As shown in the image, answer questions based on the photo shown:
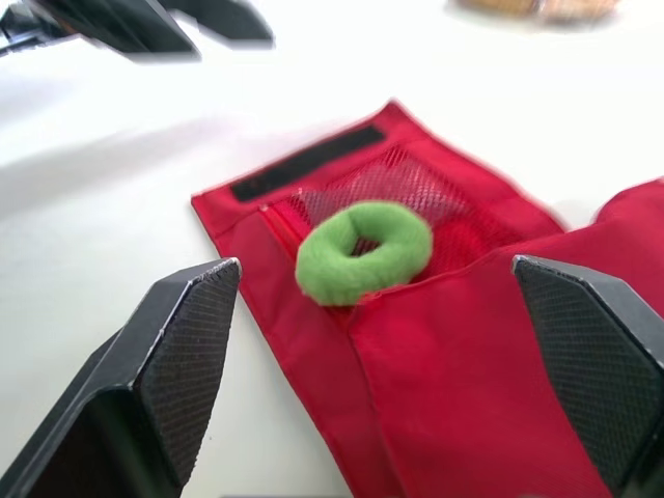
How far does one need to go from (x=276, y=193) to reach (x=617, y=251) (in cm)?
20.5

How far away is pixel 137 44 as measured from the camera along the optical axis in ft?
0.636

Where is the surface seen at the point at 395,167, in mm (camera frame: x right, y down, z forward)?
(44, -57, 284)

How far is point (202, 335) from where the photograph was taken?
0.077m

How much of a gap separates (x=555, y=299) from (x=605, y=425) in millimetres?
25

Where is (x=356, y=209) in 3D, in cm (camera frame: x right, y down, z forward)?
(1.3, -2.2, 22.9)

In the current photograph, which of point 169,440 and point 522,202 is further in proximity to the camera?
point 522,202

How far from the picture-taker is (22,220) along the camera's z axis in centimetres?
29.5

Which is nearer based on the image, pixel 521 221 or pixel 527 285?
pixel 527 285

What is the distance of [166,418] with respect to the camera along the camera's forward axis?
62mm

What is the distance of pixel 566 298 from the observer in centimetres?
7.9

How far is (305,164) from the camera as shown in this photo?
303mm

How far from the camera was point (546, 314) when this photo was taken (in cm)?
8.8

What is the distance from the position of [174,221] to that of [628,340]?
27.2 cm

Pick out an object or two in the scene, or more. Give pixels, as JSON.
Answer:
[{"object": "ring", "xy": [362, 252]}]

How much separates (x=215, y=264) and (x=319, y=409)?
108mm

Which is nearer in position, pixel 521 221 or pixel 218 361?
pixel 218 361

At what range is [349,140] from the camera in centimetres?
31.5
